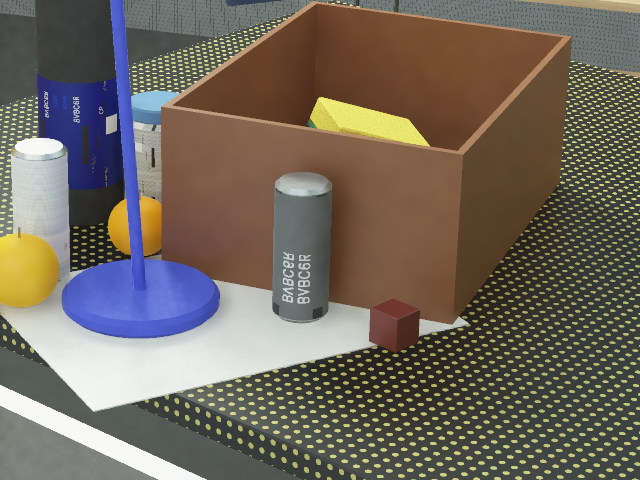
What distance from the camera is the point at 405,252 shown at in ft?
5.860

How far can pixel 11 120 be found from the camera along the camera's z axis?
2.278 meters

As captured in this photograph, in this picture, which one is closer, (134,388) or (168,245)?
(134,388)

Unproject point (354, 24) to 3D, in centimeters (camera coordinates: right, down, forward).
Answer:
(3.9, -24.2, 215.3)

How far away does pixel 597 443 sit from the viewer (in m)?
1.598

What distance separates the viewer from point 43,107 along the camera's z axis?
195.8 cm

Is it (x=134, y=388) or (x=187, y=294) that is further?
(x=187, y=294)

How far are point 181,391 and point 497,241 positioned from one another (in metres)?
0.408

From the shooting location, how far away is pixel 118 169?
199.4 cm

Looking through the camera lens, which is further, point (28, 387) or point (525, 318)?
point (28, 387)

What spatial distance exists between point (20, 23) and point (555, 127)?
3425 mm

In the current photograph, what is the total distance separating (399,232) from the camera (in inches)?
70.11

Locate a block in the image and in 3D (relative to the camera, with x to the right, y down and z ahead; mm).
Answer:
[394,325], at (67, 77, 1728)

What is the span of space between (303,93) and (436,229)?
0.450 meters

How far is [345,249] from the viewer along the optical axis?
1808 mm

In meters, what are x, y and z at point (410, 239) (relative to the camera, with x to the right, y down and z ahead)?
(0.084, 0.000, 1.779)

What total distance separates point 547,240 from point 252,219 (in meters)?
0.340

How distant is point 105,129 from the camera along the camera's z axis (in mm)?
1961
